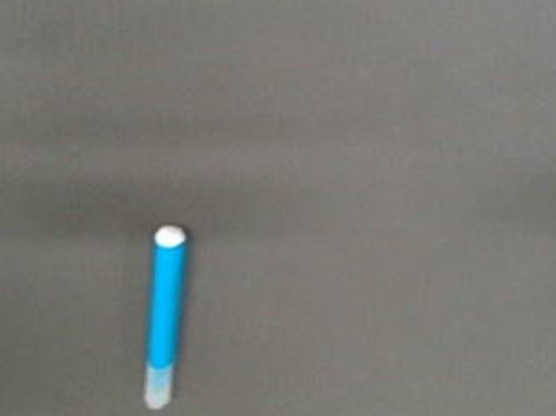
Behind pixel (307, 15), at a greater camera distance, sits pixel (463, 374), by 110 mm.
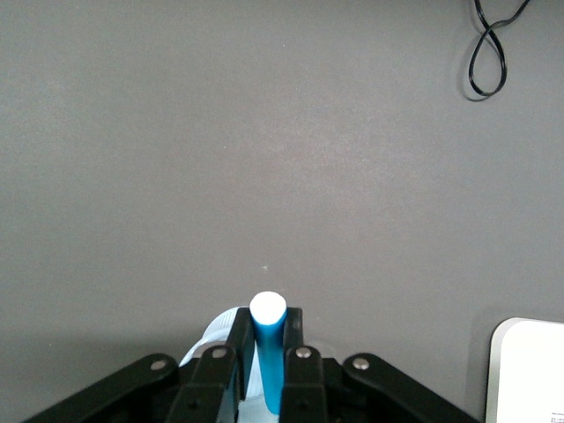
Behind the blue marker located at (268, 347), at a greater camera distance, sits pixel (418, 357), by 167 mm.
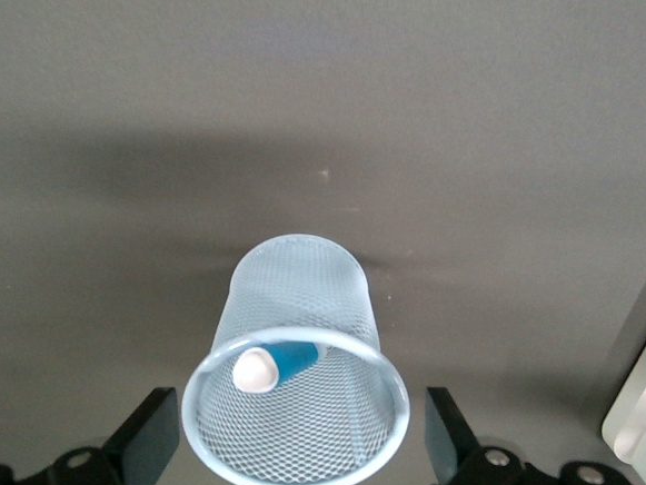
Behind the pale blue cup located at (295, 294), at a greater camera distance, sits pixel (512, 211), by 51 mm.
